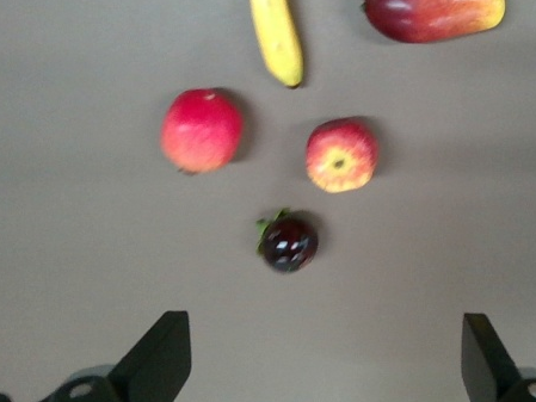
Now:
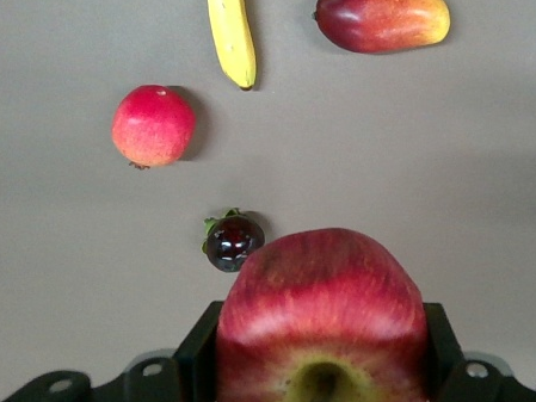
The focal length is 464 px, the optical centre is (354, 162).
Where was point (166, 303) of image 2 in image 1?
[221, 305]
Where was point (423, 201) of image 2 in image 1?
[478, 190]
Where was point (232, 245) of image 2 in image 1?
[287, 247]
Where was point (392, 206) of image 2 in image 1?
[446, 198]
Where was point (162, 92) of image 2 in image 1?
[210, 96]
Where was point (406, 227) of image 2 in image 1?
[462, 218]
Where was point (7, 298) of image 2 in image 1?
[64, 307]
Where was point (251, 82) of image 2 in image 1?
[298, 80]
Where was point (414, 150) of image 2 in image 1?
[468, 140]
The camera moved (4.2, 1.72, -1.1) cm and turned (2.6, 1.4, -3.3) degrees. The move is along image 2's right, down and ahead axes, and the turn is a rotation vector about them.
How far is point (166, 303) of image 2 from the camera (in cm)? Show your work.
Match in image 1: (221, 305)
Lens distortion: small
Corrected for the turn = (221, 305) rotated by (-2.6, -1.4, 3.3) degrees = (198, 321)
Shift in x = 198 - 166 = 32 px
Pixels from centre = 198 - 354 = -156 px
Depth = (focal length * move right - pixels from centre * move ahead) / shift = (464 * 4.2 - (-156) * (-1.1)) / 32 = (1948.8 - 171.6) / 32 = 1777.2 / 32 = 55.5 cm
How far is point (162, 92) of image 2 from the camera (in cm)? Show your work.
Match in image 1: (210, 96)
Lens distortion: small
Corrected for the turn = (210, 96) rotated by (-2.6, -1.4, 3.3) degrees = (202, 108)
Shift in x = 202 - 162 = 40 px
Pixels from centre = 202 - 354 = -152 px
Depth = (focal length * move right - pixels from centre * move ahead) / shift = (464 * 4.2 - (-152) * (-1.1)) / 40 = (1948.8 - 167.2) / 40 = 1781.6 / 40 = 44.5 cm
